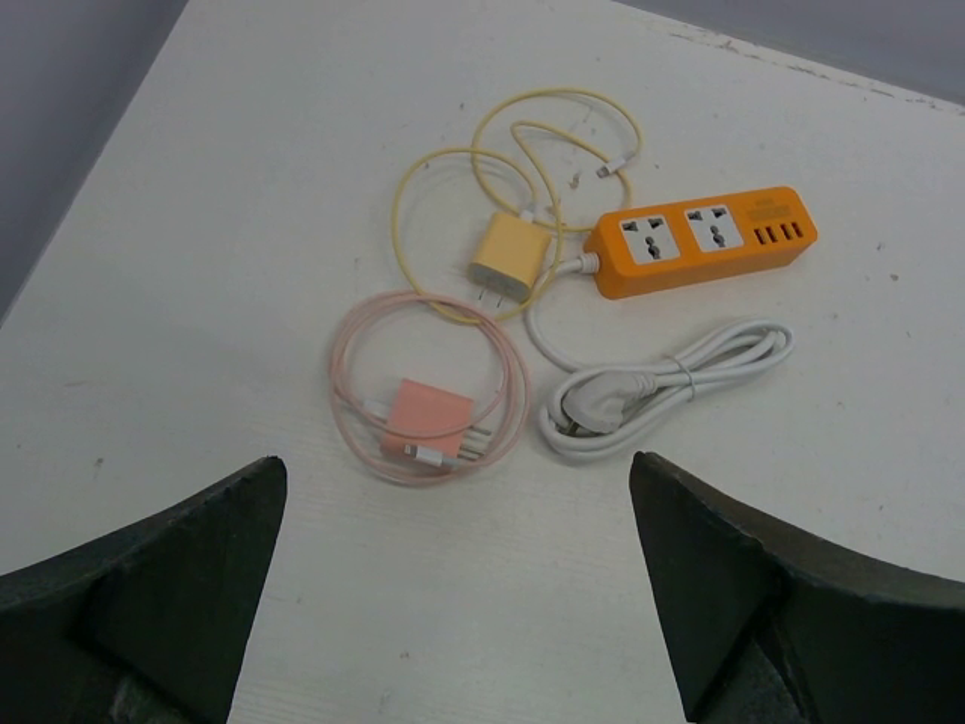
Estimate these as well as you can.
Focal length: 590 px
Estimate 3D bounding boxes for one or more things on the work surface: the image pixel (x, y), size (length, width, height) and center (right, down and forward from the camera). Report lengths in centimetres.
- yellow charger: [508, 260]; [4.6, 4.1, 2.7]; [1.7, -6.4, 37.7] cm
- orange power strip: [641, 251]; [16.0, 5.3, 3.1]; [14.7, -7.9, 40.1] cm

